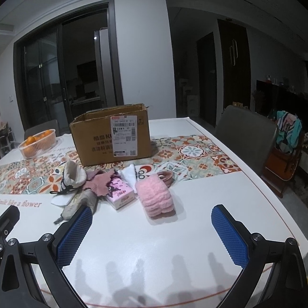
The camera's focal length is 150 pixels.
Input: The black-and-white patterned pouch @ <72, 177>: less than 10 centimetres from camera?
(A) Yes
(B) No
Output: (B)
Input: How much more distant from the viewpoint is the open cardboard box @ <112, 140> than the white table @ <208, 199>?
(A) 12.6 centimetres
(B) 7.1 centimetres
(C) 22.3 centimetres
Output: (A)
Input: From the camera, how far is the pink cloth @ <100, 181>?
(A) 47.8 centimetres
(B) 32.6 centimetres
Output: (B)
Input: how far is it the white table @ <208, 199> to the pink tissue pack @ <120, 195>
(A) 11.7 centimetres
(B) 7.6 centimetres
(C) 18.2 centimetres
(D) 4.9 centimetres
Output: (C)
